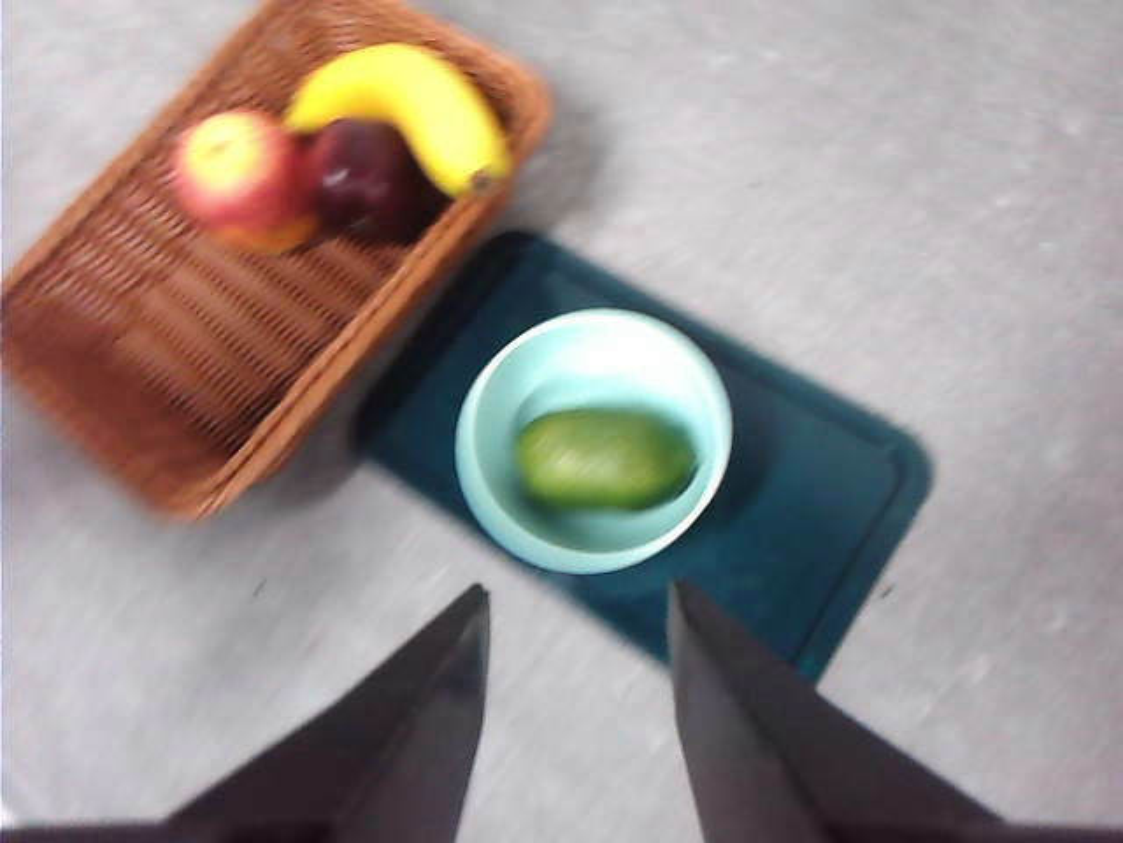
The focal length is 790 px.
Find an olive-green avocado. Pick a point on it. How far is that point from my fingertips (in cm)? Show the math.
Where the fingertips would meet: at (581, 609), depth ≈ 12.3 cm
Olive-green avocado: at (604, 457), depth ≈ 35.2 cm
Forward = object depth - fingertip depth = 35.2 - 12.3 = 22.9 cm
Right of the fingertips ≈ 1.2 cm
Down from the fingertips ≈ -1.3 cm
Distance = √(forward² + right² + down²) = √(22.9² + 1.2² + (-1.3)²) = 23.0 cm
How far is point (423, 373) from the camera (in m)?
0.431
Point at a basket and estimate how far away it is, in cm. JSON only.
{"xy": [228, 317], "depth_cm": 45.2}
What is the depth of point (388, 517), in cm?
41.3
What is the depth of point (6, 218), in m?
0.504
